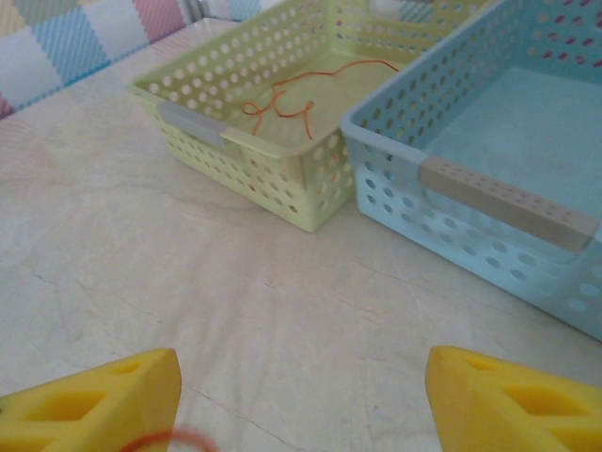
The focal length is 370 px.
As seen in the picture, which way should the gripper move horizontally to close the gap between itself and the blue basket at (475, 150)? Return JSON.
Answer:
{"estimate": "right"}
which direction does the green basket at (295, 174) need to be dragged to reach the blue basket at (475, 150), right or left? Return JSON.
Answer:
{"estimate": "right"}
